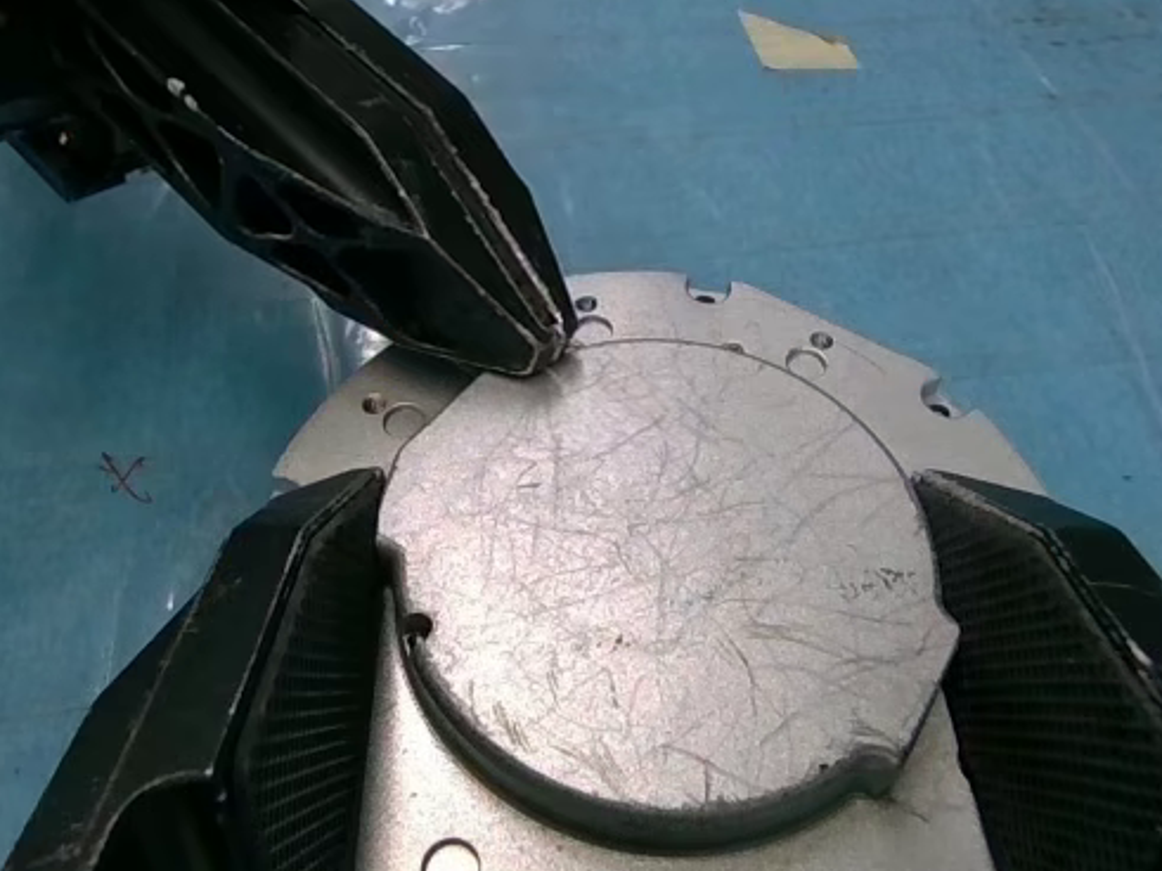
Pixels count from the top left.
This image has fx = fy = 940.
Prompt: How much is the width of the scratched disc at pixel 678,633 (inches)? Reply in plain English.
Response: I'd say 2.1 inches.

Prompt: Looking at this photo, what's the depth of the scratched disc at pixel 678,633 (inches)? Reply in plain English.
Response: Close to 3.4 inches.

